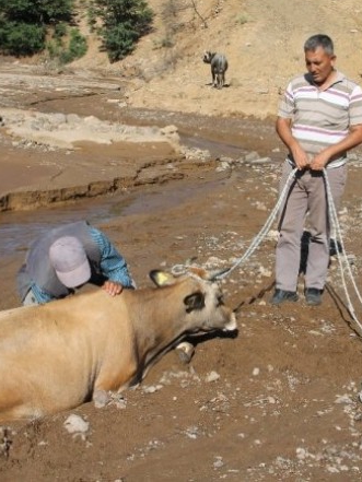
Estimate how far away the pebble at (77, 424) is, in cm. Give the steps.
Opposite edges: (63, 424), (89, 424)
Physical span ~ 16.0 cm
Span in the image = 89 - 63 = 26 px
Focal length ~ 680 px
Depth = focal length * physical span / span in the image = 680 * 16.0 / 26 = 418.5 cm
